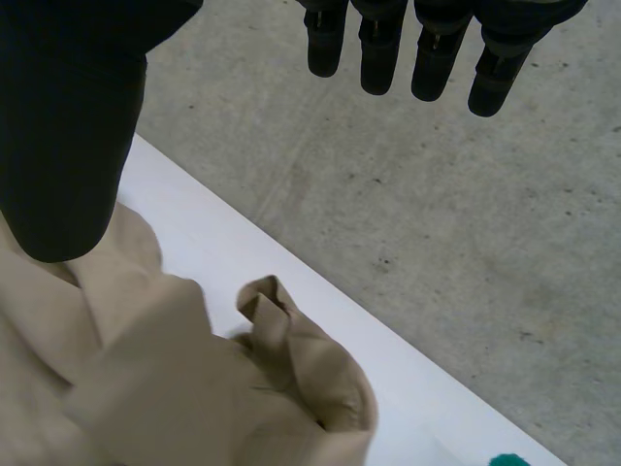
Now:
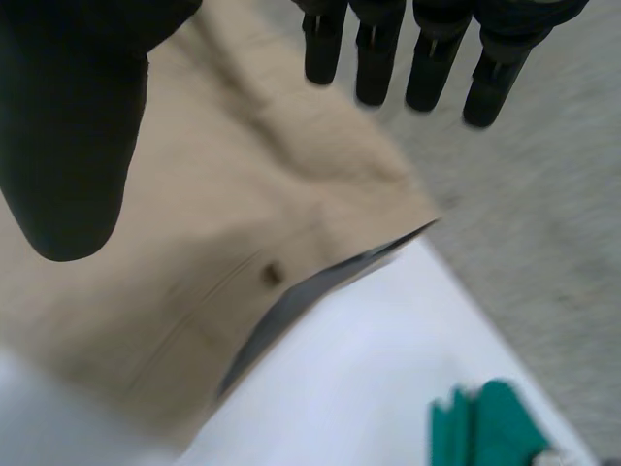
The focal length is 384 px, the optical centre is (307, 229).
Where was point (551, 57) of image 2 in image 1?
[429, 113]
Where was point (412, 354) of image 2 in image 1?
[397, 452]
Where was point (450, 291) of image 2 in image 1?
[414, 362]
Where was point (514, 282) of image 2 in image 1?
[473, 333]
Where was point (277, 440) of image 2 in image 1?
out of view
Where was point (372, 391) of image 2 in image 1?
out of view
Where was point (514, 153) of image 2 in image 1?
[428, 205]
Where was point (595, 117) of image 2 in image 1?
[485, 155]
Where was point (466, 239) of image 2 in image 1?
[411, 301]
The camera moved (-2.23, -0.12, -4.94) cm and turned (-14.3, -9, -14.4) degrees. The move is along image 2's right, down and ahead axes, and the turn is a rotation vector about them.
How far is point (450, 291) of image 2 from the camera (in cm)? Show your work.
Match in image 1: (414, 362)
Lens distortion: small
Corrected for the turn = (414, 362) rotated by (14.3, 9, 14.4) degrees = (448, 295)
Disparity in y = 295 − 291 = 4 px, too small to triangulate
Depth ≈ 59.7 cm
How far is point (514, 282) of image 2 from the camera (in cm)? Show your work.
Match in image 1: (473, 333)
Lens distortion: small
Corrected for the turn = (473, 333) rotated by (14.3, 9, 14.4) degrees = (518, 286)
Disparity in x = 518 − 514 = 4 px, too small to triangulate
Depth ≈ 56.1 cm
